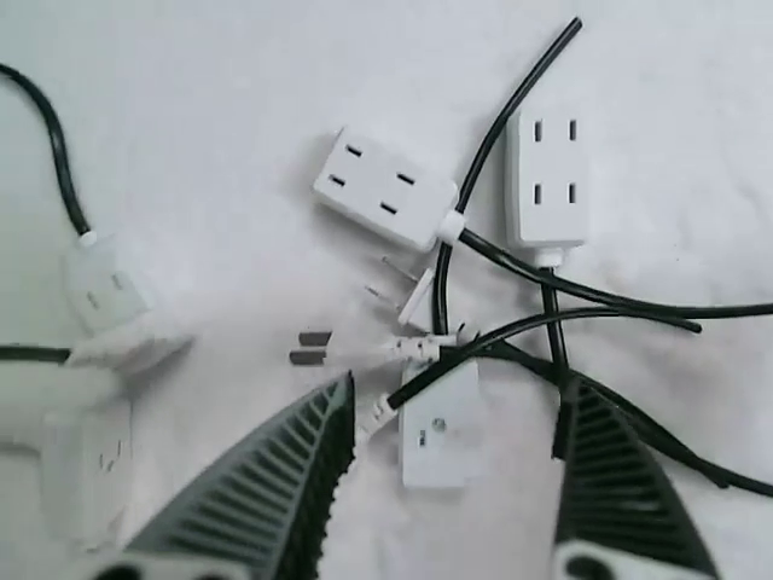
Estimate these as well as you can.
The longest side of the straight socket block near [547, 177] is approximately 0.046 metres.
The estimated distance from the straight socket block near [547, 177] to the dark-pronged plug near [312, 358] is 0.107 metres.
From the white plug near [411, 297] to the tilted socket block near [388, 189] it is 0.039 metres.
